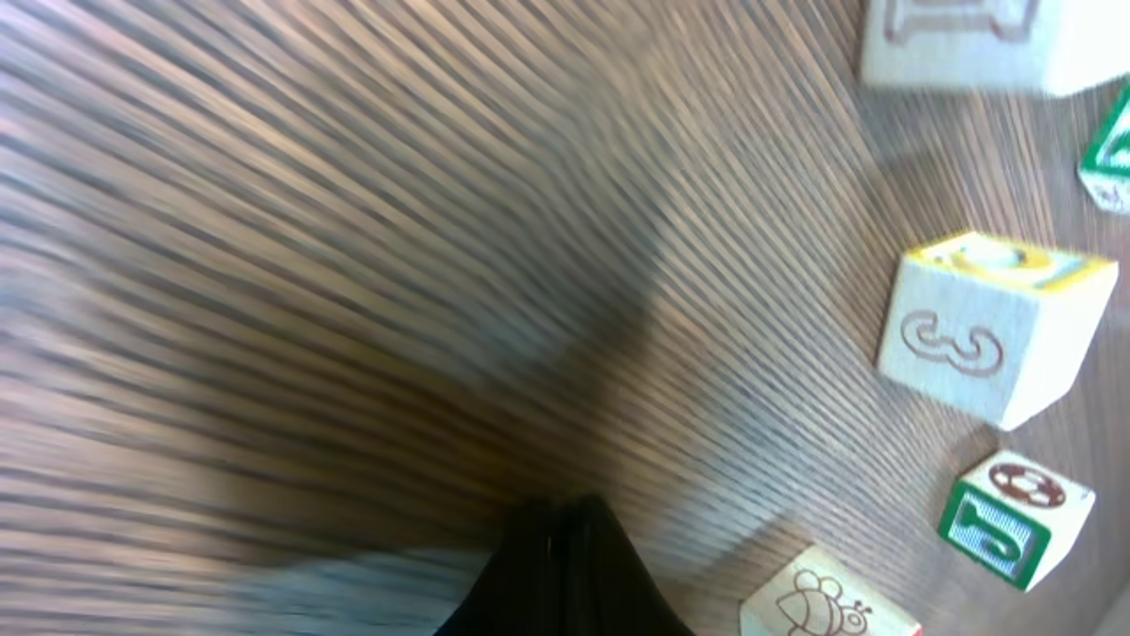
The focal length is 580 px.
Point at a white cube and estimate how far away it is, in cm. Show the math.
Pixel: (998, 299)
Edges: (896, 281), (1083, 356)
Size in the image = sqrt((1083 - 896)^2 + (356 - 281)^2) = 201 px
Actual size ≈ 4.1 cm
Depth = focal length * actual size / size in the image = 580 * 4.1 / 201 = 11.8 cm
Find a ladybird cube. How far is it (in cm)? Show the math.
Pixel: (1017, 509)
Edges: (988, 568), (1039, 465)
Size in the image = sqrt((1039 - 988)^2 + (568 - 465)^2) = 115 px
Actual size ≈ 4.1 cm
Depth = focal length * actual size / size in the image = 580 * 4.1 / 115 = 20.7 cm
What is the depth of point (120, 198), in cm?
5.2
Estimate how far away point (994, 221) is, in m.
0.145
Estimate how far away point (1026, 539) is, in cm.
18.7
